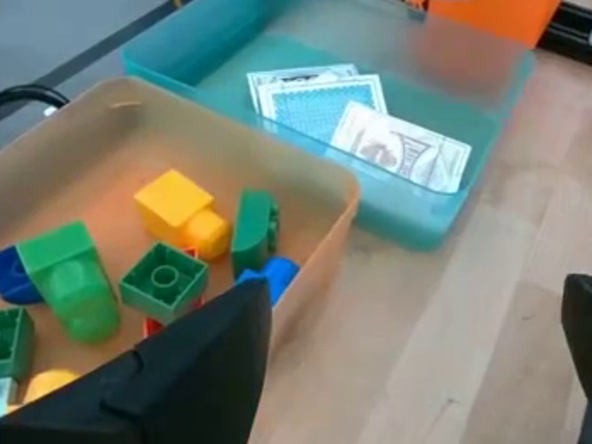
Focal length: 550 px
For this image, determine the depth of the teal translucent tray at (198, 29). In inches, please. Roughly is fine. 17 in
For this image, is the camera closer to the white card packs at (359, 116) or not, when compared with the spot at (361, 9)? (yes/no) yes
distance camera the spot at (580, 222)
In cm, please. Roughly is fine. 37 cm
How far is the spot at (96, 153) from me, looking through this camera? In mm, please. 386 mm
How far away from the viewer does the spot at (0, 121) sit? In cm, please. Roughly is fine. 155 cm
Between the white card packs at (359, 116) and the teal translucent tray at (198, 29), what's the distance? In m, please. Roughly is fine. 0.16 m
